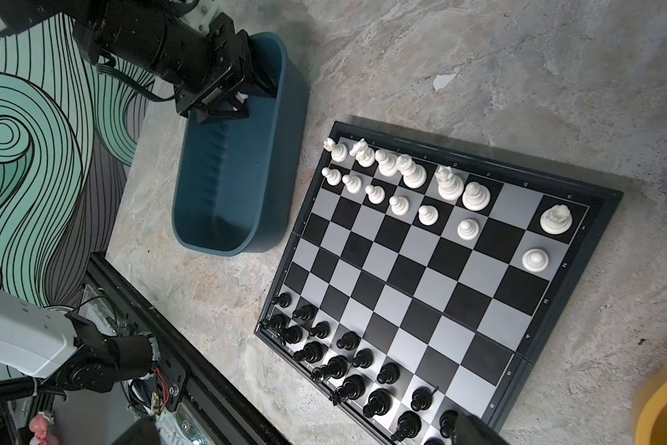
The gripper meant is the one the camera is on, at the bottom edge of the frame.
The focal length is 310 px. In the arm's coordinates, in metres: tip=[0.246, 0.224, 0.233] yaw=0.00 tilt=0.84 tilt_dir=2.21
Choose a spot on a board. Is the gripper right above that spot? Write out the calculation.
Board: at (426, 289)
Going straight down, the gripper lands at: (439, 355)
Error right in the image ≈ -0.007 m
Error up in the image ≈ 0.052 m
Image right, in the arm's axes = (cos(yaw), sin(yaw)) = (cos(0.00), sin(0.00)) = (1.000, 0.000)
Image up, in the arm's axes = (-sin(yaw), cos(yaw)) = (0.000, 1.000)
Move = error right · image right + error up · image up = -0.007 · (1.000, 0.000) + 0.052 · (0.000, 1.000) = (-0.007, 0.052) m
Target = tip + move = (0.246, 0.224) + (-0.007, 0.052) = (0.239, 0.276) m
Length of the move = √((-0.007)² + 0.052²) = 0.052 m
Lined up (within 0.02 m)? 0.052 ≥ 0.02, so no
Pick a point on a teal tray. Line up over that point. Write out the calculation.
Teal tray: at (232, 196)
Going straight down, the gripper lands at: (439, 355)
Error right in the image ≈ -0.268 m
Error up in the image ≈ 0.188 m
Image right, in the arm's axes = (cos(yaw), sin(yaw)) = (cos(0.00), sin(0.00)) = (1.000, 0.000)
Image up, in the arm's axes = (-sin(yaw), cos(yaw)) = (0.000, 1.000)
Move = error right · image right + error up · image up = -0.268 · (1.000, 0.000) + 0.188 · (0.000, 1.000) = (-0.268, 0.188) m
Target = tip + move = (0.246, 0.224) + (-0.268, 0.188) = (-0.022, 0.412) m
Length of the move = √((-0.268)² + 0.188²) = 0.327 m
Lined up before the move (within 0.02 m)? 0.327 ≥ 0.02, so no
